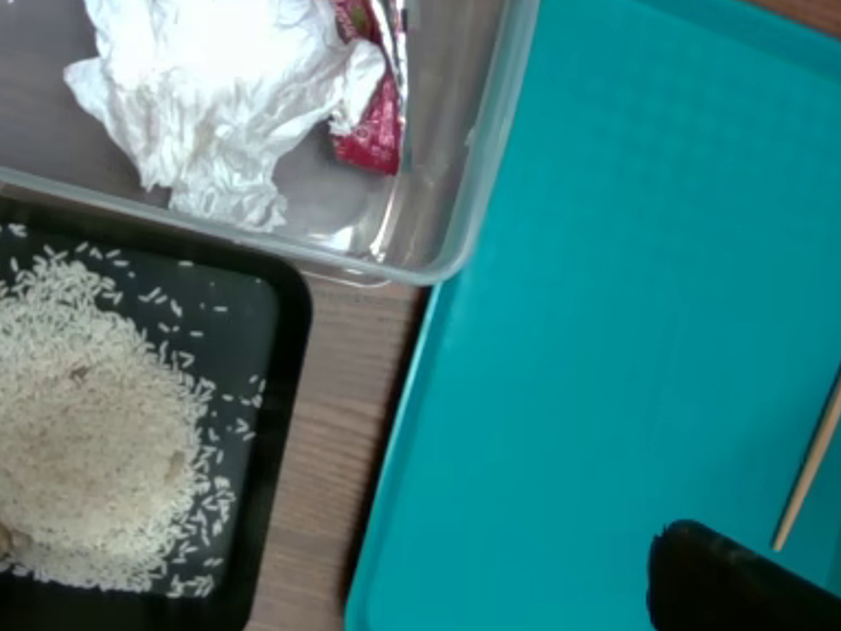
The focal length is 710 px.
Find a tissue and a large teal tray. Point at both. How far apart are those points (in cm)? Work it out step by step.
Tissue: at (228, 69), depth ≈ 32.9 cm
Large teal tray: at (642, 325), depth ≈ 39.9 cm
Gap in the image plane ≈ 25.5 cm
Depth gap = 39.9 − 32.9 = 7.0 cm
Straight-line distance = √(gap in the image plane² + depth gap²) = √(25.5² + 7.0²) = 26.4 cm
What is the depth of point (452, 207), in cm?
28.8
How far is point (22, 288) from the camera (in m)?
0.341
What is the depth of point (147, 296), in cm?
35.1
